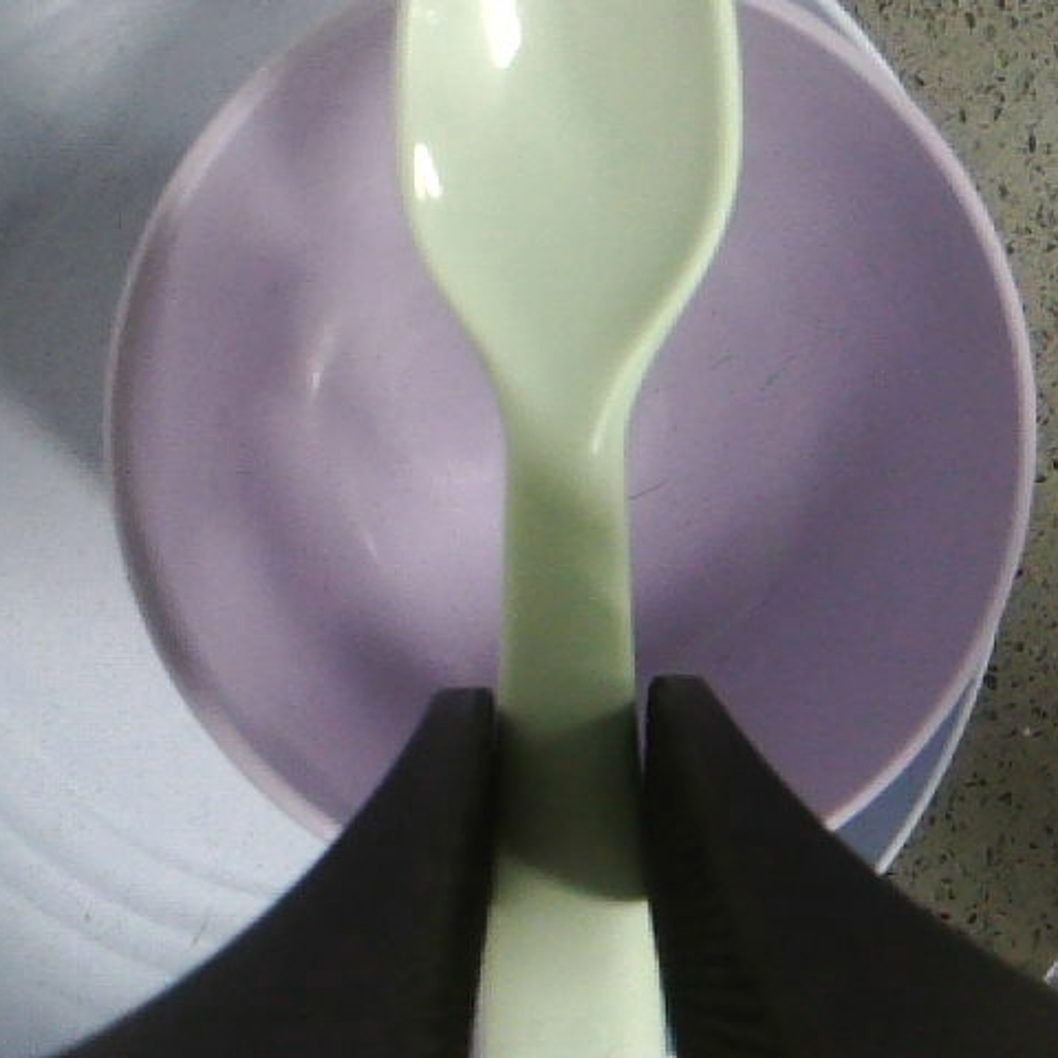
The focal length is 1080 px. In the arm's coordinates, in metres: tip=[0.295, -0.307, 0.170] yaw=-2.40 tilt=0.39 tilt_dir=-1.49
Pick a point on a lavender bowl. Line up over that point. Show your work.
Lavender bowl: at (832, 457)
Where the gripper would land: (564, 751)
Gap right in the image ≈ 0.061 m
Gap up in the image ≈ 0.030 m
Image right, in the arm's axes = (cos(yaw), sin(yaw)) = (cos(-2.40), sin(-2.40)) = (-0.737, -0.675)
Image up, in the arm's axes = (-sin(yaw), cos(yaw)) = (0.675, -0.737)
Move = gap right · image right + gap up · image up = 0.061 · (-0.737, -0.675) + 0.030 · (0.675, -0.737) = (-0.025, -0.063) m
Goal = tip + move = (0.295, -0.307) + (-0.025, -0.063) = (0.270, -0.370) m
Distance to move = √((-0.025)² + (-0.063)²) = 0.068 m
Lined up to begin with (within 0.02 m)? 0.068 ≥ 0.02, so no
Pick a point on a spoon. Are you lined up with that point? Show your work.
Spoon: at (571, 131)
Where the gripper would land: (564, 751)
Gap right in the image ≈ 0.002 m
Gap up in the image ≈ 0.069 m
Image right, in the arm's axes = (cos(yaw), sin(yaw)) = (cos(-2.40), sin(-2.40)) = (-0.737, -0.675)
Image up, in the arm's axes = (-sin(yaw), cos(yaw)) = (0.675, -0.737)
Move = gap right · image right + gap up · image up = 0.002 · (-0.737, -0.675) + 0.069 · (0.675, -0.737) = (0.045, -0.052) m
Goal = tip + move = (0.295, -0.307) + (0.045, -0.052) = (0.340, -0.359) m
Distance to move = √(0.045² + (-0.052)²) = 0.069 m
Lined up (within 0.02 m)? 0.069 ≥ 0.02, so no
